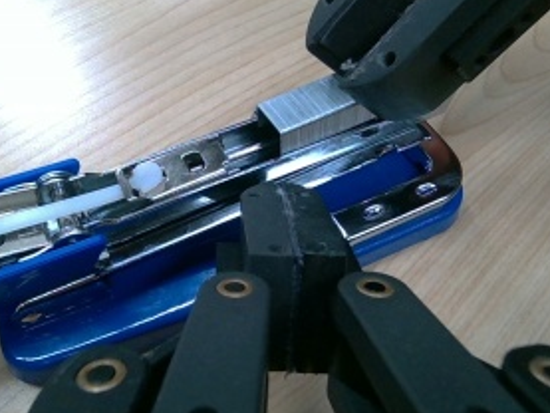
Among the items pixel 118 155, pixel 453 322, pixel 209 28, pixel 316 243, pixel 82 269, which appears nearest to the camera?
pixel 316 243

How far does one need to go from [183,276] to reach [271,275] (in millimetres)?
42

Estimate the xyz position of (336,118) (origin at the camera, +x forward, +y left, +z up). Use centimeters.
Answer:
(11.1, -1.5, 2.2)

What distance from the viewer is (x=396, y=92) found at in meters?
0.093

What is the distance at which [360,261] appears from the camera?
4.76 inches

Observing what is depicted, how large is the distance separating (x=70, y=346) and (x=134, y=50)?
0.411ft

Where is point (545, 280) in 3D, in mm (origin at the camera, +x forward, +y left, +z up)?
(130, -77, -21)

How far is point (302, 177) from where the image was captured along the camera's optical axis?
10.5cm

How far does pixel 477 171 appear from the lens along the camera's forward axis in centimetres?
15.2

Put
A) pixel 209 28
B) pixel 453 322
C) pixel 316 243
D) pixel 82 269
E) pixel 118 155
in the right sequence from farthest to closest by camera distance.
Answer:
pixel 209 28, pixel 118 155, pixel 453 322, pixel 82 269, pixel 316 243

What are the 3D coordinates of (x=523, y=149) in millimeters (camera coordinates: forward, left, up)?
(160, -87, 20)

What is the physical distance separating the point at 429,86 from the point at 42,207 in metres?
0.087

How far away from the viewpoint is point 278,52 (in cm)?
18.0

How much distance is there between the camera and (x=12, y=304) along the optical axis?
95 mm

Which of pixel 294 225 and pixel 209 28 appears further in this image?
pixel 209 28

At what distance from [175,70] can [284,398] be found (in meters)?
0.126

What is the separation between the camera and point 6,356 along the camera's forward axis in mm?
91

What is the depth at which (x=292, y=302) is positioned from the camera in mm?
66

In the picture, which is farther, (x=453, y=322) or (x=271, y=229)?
(x=453, y=322)

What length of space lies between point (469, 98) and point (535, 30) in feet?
0.203

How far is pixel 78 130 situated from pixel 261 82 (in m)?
0.071

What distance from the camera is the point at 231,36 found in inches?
7.26

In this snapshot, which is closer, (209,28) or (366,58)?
(366,58)
